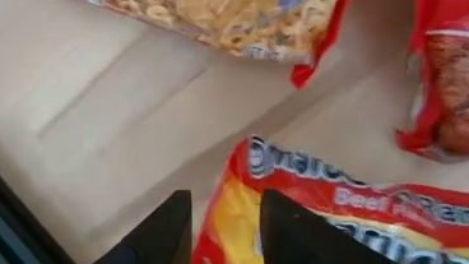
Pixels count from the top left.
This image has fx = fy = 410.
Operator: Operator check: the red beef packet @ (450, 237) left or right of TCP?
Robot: right
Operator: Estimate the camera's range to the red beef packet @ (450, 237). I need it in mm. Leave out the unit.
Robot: 131
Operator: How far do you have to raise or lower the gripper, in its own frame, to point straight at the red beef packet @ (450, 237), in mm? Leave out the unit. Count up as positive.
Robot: -21
